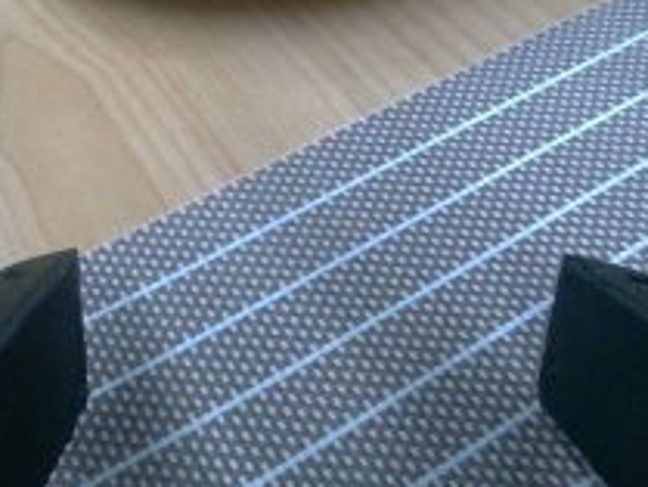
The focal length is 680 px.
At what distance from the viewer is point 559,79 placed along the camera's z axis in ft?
0.49

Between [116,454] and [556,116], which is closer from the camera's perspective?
[116,454]

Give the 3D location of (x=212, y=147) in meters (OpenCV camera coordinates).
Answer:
(-0.023, -0.019, 0.134)

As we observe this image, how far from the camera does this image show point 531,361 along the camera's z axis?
11.4 centimetres

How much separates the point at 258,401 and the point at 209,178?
4.6cm

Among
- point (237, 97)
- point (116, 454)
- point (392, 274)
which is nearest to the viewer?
point (116, 454)

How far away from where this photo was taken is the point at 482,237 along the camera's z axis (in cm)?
12.6

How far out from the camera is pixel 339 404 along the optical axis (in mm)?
107

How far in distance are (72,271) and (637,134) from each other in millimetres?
113

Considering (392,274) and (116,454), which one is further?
(392,274)

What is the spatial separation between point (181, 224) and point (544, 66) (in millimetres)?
85

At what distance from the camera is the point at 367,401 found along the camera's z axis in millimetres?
108

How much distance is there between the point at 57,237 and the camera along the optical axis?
0.12 m

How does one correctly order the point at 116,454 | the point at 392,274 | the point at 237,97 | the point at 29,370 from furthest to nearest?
the point at 237,97 > the point at 392,274 > the point at 116,454 > the point at 29,370

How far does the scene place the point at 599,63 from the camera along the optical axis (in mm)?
152

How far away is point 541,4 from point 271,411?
0.11 meters

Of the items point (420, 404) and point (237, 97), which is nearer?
point (420, 404)

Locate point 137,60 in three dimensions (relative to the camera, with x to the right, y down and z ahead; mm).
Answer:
(-41, -40, 145)

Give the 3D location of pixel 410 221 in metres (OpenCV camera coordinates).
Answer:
(0.016, -0.004, 0.127)

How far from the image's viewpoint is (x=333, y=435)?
4.12 inches

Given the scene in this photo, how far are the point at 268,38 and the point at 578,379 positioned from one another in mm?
99

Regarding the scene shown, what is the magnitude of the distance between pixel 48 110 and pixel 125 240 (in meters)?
0.04

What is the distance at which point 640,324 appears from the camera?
0.255ft
